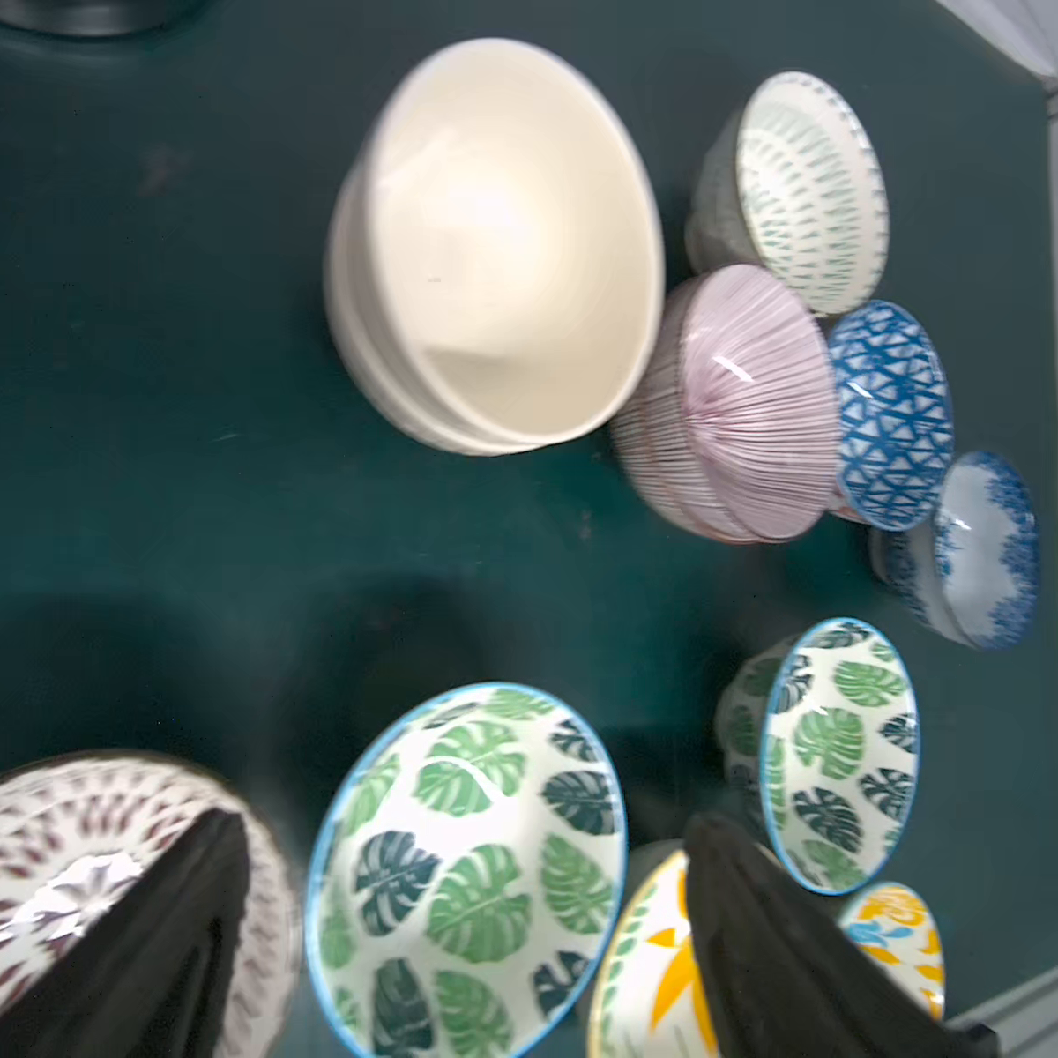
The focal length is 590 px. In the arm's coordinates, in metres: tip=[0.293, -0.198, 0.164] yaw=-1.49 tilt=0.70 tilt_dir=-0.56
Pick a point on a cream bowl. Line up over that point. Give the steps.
Cream bowl: at (496, 218)
Going straight down, the gripper lands at: (296, 683)
Offset right in the picture ≈ 0.052 m
Offset up in the picture ≈ 0.152 m
Picture right, in the arm's axes = (cos(yaw), sin(yaw)) = (cos(-1.49), sin(-1.49)) = (0.081, -0.997)
Picture up, in the arm's axes = (-sin(yaw), cos(yaw)) = (0.997, 0.081)
Move = offset right · picture right + offset up · picture up = 0.052 · (0.081, -0.997) + 0.152 · (0.997, 0.081) = (0.156, -0.040) m
New position = tip + move = (0.293, -0.198) + (0.156, -0.040) = (0.449, -0.238) m
Distance to move = √(0.156² + (-0.040)²) = 0.161 m
Lined up before the move (within 0.02 m)? 0.161 ≥ 0.02, so no
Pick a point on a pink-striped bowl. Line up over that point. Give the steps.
Pink-striped bowl: at (726, 431)
Going straight down, the gripper lands at: (296, 683)
Offset right in the picture ≈ 0.193 m
Offset up in the picture ≈ 0.101 m
Picture right, in the arm's axes = (cos(yaw), sin(yaw)) = (cos(-1.49), sin(-1.49)) = (0.081, -0.997)
Picture up, in the arm's axes = (-sin(yaw), cos(yaw)) = (0.997, 0.081)
Move = offset right · picture right + offset up · picture up = 0.193 · (0.081, -0.997) + 0.101 · (0.997, 0.081) = (0.116, -0.184) m
New position = tip + move = (0.293, -0.198) + (0.116, -0.184) = (0.409, -0.382) m
Distance to move = √(0.116² + (-0.184)²) = 0.218 m
Lined up before the move (within 0.02 m)? 0.218 ≥ 0.02, so no
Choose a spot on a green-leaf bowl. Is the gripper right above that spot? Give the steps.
Green-leaf bowl: at (473, 839)
Going straight down, the gripper lands at: (296, 683)
Offset right in the picture ≈ 0.072 m
Offset up in the picture ≈ -0.067 m
Picture right, in the arm's axes = (cos(yaw), sin(yaw)) = (cos(-1.49), sin(-1.49)) = (0.081, -0.997)
Picture up, in the arm's axes = (-sin(yaw), cos(yaw)) = (0.997, 0.081)
Move = offset right · picture right + offset up · picture up = 0.072 · (0.081, -0.997) + (-0.067) · (0.997, 0.081) = (-0.061, -0.077) m
New position = tip + move = (0.293, -0.198) + (-0.061, -0.077) = (0.232, -0.275) m
Distance to move = √((-0.061)² + (-0.077)²) = 0.098 m
Lined up (within 0.02 m)? 0.098 ≥ 0.02, so no
